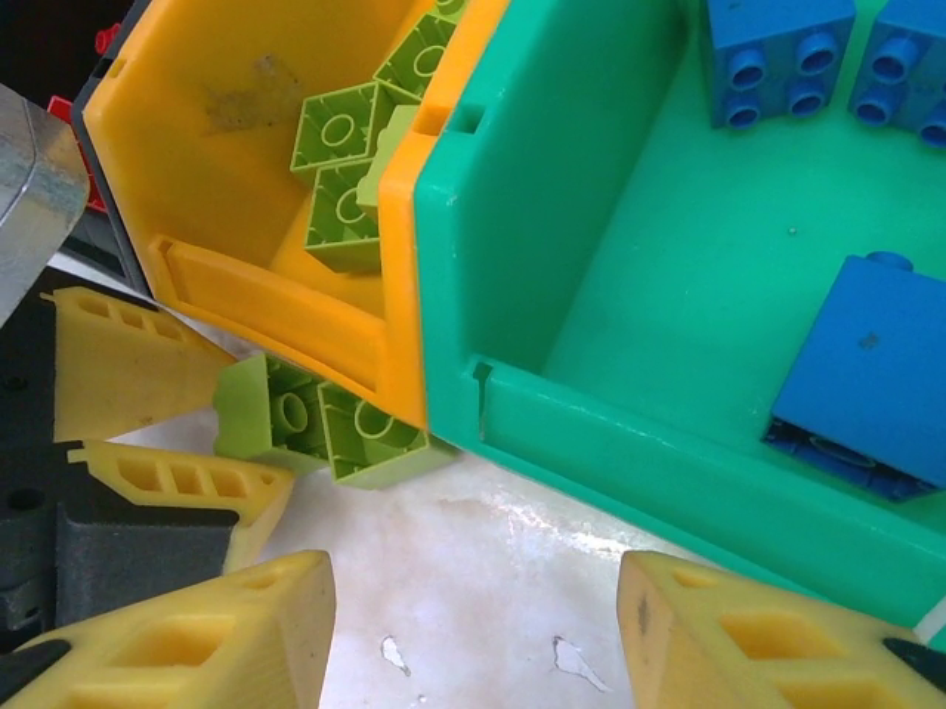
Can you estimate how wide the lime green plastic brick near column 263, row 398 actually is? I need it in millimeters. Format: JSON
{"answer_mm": 31}

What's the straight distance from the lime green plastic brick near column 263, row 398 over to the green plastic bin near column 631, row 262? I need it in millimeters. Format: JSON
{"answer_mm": 115}

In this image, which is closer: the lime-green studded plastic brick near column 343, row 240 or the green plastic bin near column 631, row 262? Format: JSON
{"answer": "green plastic bin"}

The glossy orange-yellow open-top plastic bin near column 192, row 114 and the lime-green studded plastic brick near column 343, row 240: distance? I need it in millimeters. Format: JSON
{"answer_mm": 60}

